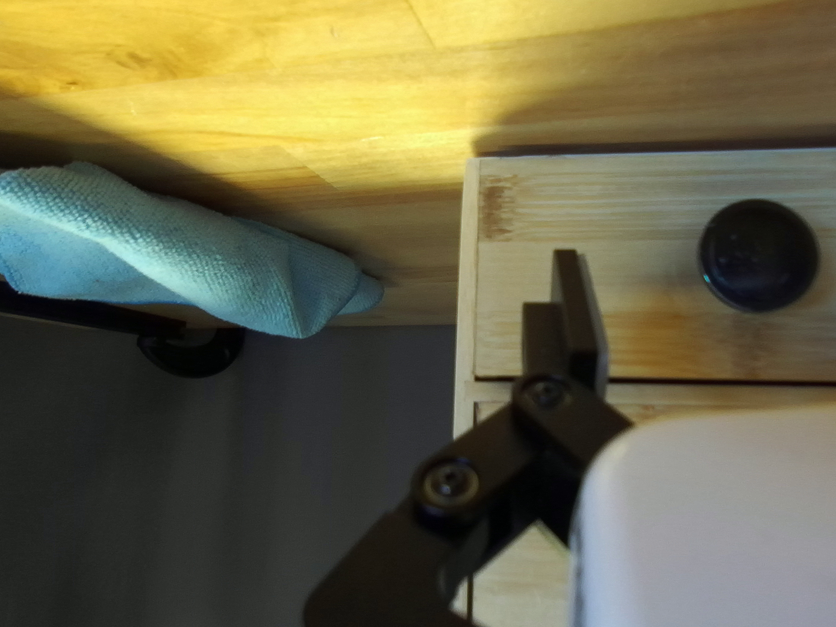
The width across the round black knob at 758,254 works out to 1.3 in.
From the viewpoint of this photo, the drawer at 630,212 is 7.9 in away.
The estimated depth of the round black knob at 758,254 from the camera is 7.0 in.
